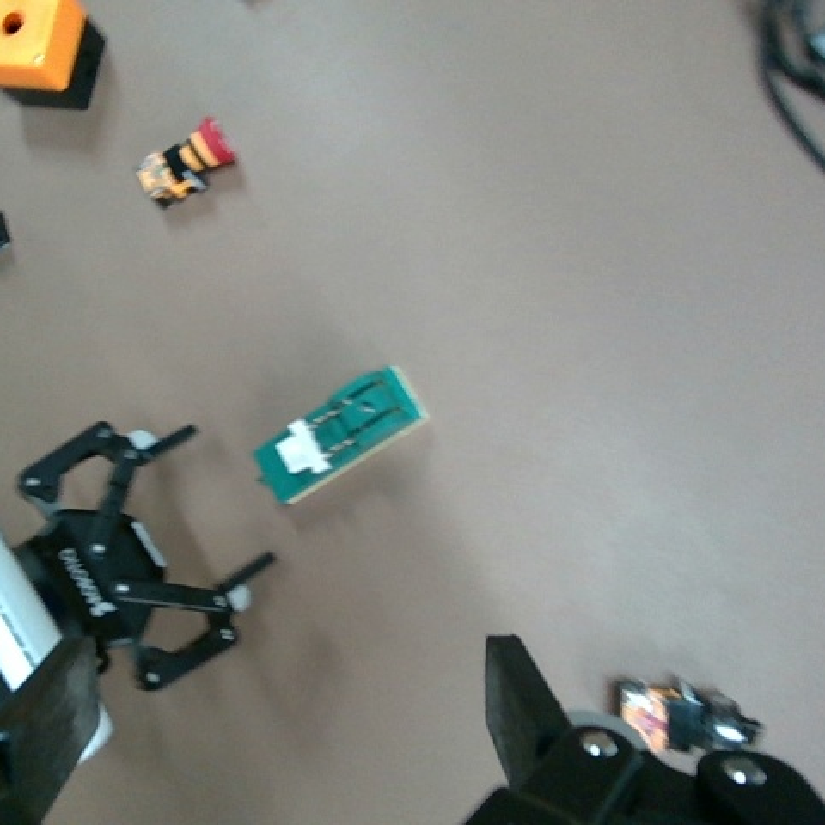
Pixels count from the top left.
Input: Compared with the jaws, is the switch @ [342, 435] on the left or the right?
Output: right
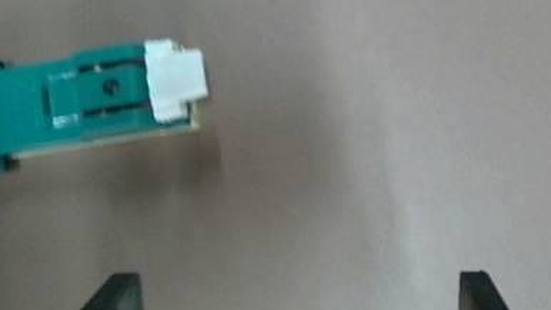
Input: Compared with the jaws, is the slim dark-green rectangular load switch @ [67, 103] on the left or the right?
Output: left
